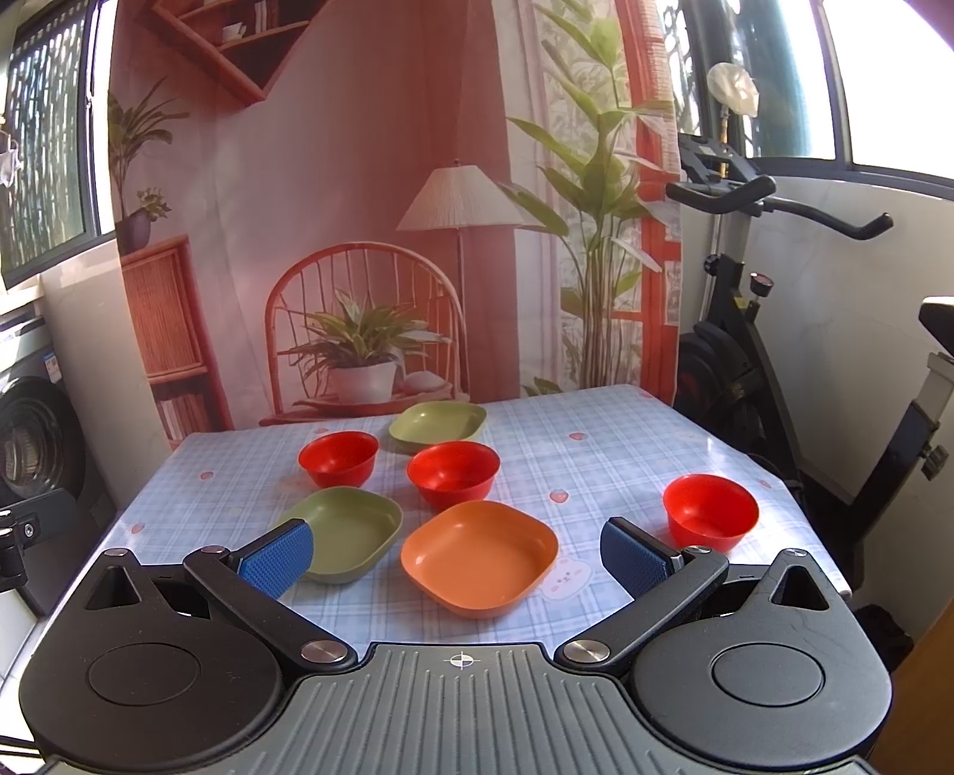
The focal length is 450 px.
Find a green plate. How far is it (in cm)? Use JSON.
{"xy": [429, 423], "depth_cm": 75.9}
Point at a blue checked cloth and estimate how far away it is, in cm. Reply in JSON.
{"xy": [584, 458], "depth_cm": 62.8}
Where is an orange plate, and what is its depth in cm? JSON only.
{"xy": [478, 558], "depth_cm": 46.5}
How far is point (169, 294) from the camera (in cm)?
77.9
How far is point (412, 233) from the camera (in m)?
0.794
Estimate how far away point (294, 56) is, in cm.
60.5
